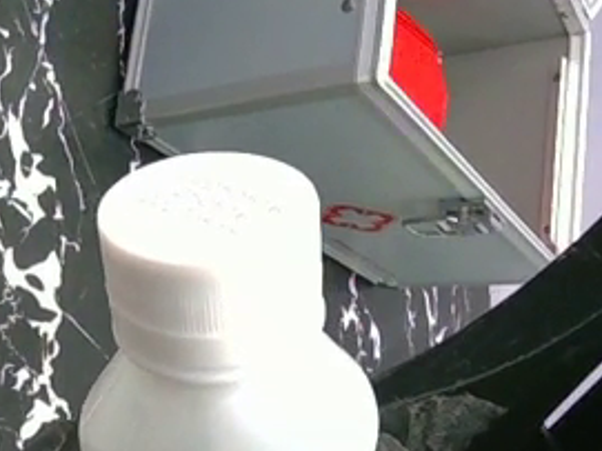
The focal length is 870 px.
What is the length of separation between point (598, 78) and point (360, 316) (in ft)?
1.124

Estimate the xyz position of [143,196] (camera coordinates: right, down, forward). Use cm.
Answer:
(-2.0, -0.4, 11.2)

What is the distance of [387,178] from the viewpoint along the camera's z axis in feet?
1.229

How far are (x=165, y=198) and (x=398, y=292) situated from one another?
18.68 inches

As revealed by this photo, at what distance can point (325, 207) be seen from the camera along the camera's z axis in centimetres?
41.9

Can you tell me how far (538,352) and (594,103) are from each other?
604 millimetres

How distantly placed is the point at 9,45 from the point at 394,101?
0.449 ft

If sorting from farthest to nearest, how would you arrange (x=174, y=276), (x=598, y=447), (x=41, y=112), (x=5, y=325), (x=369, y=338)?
(x=369, y=338)
(x=41, y=112)
(x=5, y=325)
(x=598, y=447)
(x=174, y=276)

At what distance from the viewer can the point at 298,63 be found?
0.314 metres

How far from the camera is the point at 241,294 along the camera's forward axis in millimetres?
103

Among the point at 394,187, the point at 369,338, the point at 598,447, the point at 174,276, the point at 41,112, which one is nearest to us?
the point at 174,276

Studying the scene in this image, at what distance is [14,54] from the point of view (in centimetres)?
31.3

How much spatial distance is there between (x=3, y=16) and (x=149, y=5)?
7.2cm

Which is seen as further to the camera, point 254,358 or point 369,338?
point 369,338

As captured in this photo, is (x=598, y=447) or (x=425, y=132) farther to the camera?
(x=425, y=132)

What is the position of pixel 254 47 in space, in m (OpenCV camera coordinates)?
(-0.018, -0.064, 0.328)

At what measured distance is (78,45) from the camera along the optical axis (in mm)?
342

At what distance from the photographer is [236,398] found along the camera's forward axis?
0.366 ft

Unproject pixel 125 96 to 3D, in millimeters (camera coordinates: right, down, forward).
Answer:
(-71, -51, 355)

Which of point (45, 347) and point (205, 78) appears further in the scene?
point (205, 78)

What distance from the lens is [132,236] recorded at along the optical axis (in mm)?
105

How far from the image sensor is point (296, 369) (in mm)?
116

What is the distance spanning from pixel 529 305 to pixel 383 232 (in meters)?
0.251
